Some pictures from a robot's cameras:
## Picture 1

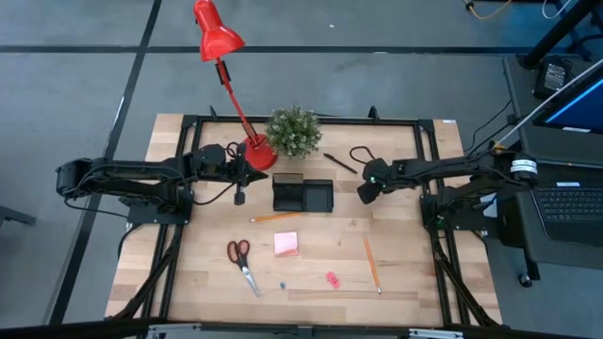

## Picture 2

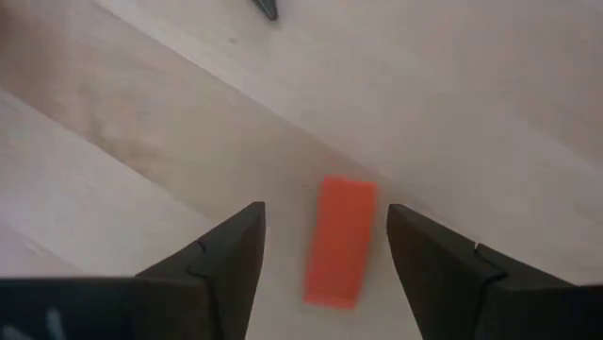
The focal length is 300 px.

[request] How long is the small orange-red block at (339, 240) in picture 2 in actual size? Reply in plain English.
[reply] Estimated 4.8 centimetres.
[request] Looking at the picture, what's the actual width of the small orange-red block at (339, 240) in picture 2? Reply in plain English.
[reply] The small orange-red block at (339, 240) in picture 2: about 2.1 centimetres.
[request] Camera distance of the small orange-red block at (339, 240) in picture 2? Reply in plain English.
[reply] Its depth is about 11.2 centimetres.
